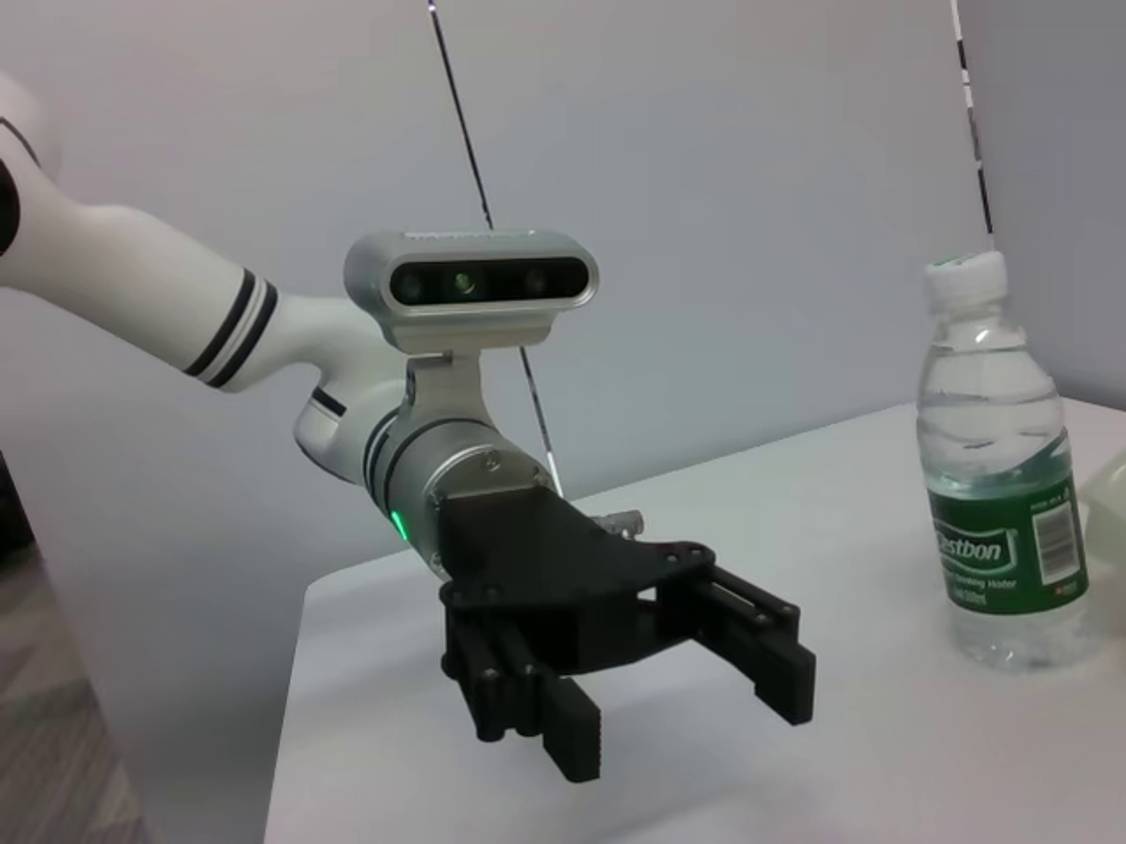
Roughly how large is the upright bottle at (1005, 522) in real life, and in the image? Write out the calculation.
True size ≈ 17.9 cm
Edge pixels: (964, 258), (1029, 668)
Size in the image = sqrt((1029 - 964)^2 + (668 - 258)^2) = 415 px
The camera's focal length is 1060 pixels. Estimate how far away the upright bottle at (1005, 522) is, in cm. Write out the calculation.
Depth = focal length * true size / size in the image = 1060 * 17.9 / 415 = 45.7 cm
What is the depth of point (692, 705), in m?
0.507
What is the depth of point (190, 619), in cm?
85.6
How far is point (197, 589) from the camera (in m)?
0.852
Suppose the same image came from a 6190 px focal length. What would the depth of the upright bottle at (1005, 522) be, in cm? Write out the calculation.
Depth = focal length * true size / size in the image = 6190 * 17.9 / 415 = 267.0 cm
